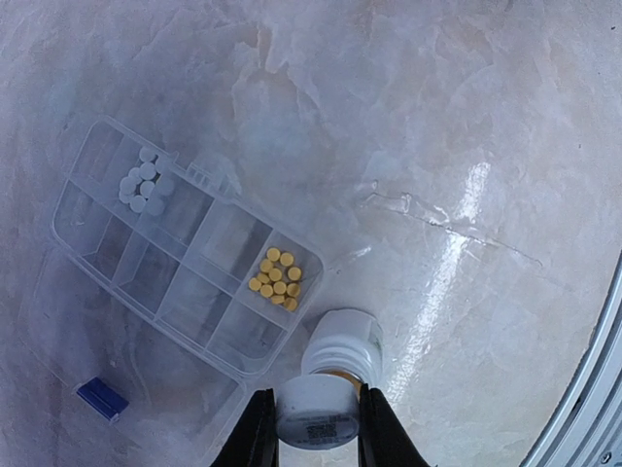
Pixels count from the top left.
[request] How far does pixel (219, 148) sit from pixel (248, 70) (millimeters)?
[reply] 38 millimeters
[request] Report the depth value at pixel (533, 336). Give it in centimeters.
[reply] 14.3 centimeters
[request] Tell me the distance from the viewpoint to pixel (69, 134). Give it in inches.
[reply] 5.8 inches
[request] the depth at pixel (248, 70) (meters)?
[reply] 0.140 meters
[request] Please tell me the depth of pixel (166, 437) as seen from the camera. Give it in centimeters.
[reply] 15.8 centimeters
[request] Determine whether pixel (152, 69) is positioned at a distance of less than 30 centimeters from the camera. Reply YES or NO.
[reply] YES
